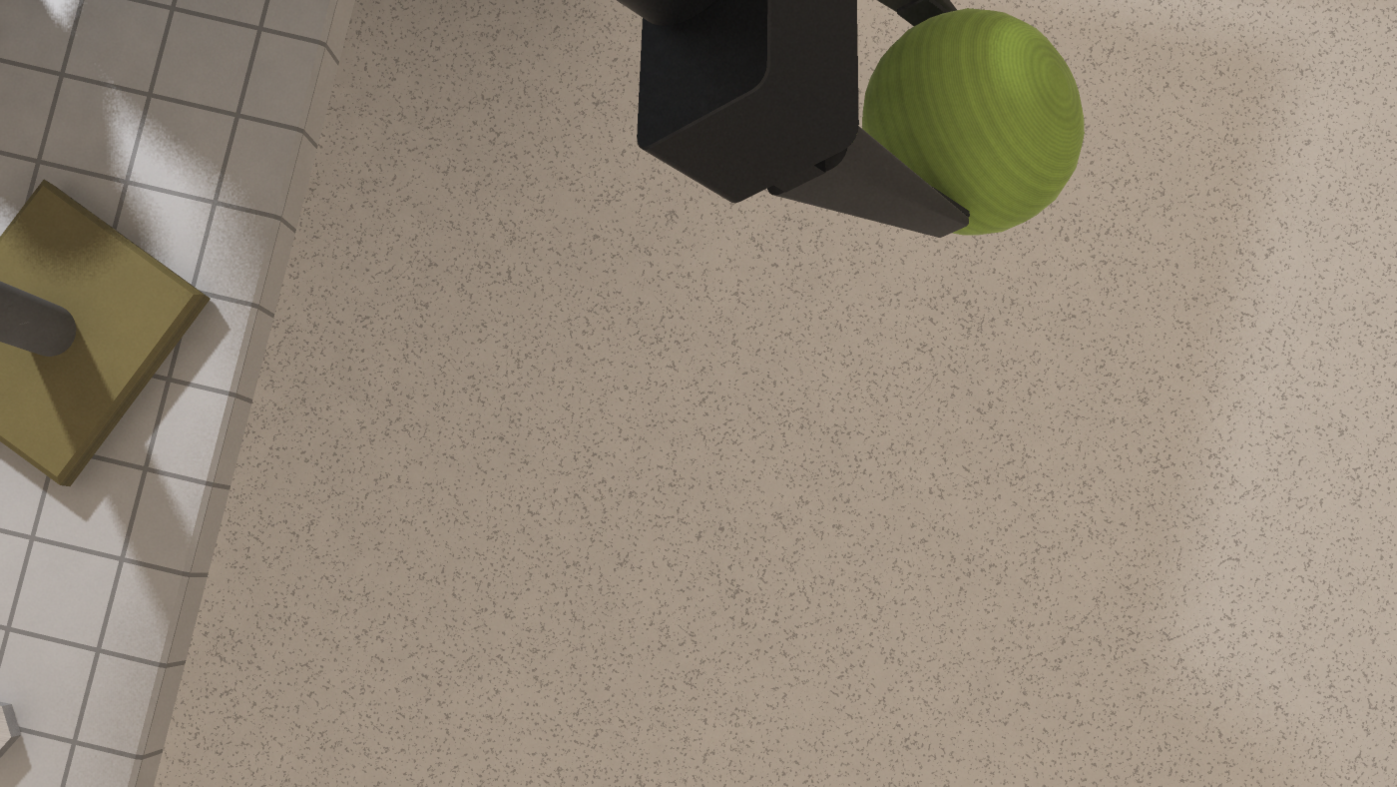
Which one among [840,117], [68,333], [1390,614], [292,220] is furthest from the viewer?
[1390,614]

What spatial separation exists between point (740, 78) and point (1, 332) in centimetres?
26.6

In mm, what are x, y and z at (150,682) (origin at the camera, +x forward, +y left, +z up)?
(676, 191, -100)

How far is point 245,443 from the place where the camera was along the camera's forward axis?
55.99 inches

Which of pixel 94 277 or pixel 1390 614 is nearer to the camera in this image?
pixel 94 277

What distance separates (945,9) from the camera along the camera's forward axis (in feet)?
1.977

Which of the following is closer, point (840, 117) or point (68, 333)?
point (840, 117)

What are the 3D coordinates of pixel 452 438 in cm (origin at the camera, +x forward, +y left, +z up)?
(142.3, 18.0, -3.3)

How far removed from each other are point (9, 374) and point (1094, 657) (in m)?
0.927

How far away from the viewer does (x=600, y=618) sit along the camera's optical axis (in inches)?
55.55

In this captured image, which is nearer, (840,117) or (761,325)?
(840,117)

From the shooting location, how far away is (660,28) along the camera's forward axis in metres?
0.528

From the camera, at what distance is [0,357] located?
67.1 centimetres

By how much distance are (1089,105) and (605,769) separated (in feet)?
1.982

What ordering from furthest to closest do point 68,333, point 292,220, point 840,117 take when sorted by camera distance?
point 292,220, point 68,333, point 840,117

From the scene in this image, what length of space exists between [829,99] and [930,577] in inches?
37.15

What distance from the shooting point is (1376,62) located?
144.9cm

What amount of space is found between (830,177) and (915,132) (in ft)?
0.170

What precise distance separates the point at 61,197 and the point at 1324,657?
1.029 metres

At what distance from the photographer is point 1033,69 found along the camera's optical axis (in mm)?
568

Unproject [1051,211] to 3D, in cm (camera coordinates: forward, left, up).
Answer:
(143.9, -26.1, 13.5)

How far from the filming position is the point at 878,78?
0.583 metres

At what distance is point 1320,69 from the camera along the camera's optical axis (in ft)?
4.753
